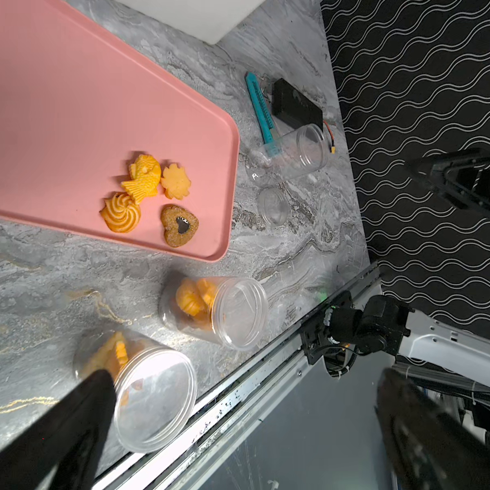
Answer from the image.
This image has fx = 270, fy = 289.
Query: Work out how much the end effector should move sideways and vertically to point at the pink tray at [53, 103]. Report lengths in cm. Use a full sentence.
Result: Aligning the claw with the pink tray at [53, 103] in the gripper frame takes 19.2 cm left and 7.2 cm up.
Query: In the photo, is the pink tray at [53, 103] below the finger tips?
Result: No.
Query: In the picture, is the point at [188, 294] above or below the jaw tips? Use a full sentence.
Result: In the picture, the point at [188, 294] is above the jaw tips.
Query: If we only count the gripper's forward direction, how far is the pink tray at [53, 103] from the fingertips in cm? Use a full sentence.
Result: The fingertips would draw even with the pink tray at [53, 103] after a forward move of 23.4 cm.
